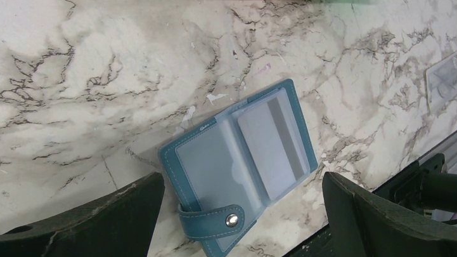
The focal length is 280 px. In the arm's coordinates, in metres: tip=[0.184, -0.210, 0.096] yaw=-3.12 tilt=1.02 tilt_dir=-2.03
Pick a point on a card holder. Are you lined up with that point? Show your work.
Card holder: at (237, 162)
Spot straight below the gripper: (194, 168)
Offset right in the picture ≈ 0.043 m
Offset up in the picture ≈ 0.001 m
Picture right, in the arm's axes = (cos(yaw), sin(yaw)) = (cos(-3.12), sin(-3.12)) = (-1.000, -0.022)
Picture up, in the arm's axes = (-sin(yaw), cos(yaw)) = (0.022, -1.000)
Move = offset right × picture right + offset up × picture up = 0.043 × (-1.000, -0.022) + 0.001 × (0.022, -1.000) = (-0.043, -0.002) m
Target = tip + move = (0.184, -0.210) + (-0.043, -0.002) = (0.141, -0.212) m
Length of the move = √((-0.043)² + (-0.002)²) = 0.043 m
Lined up (within 0.02 m)? 0.043 ≥ 0.02, so no
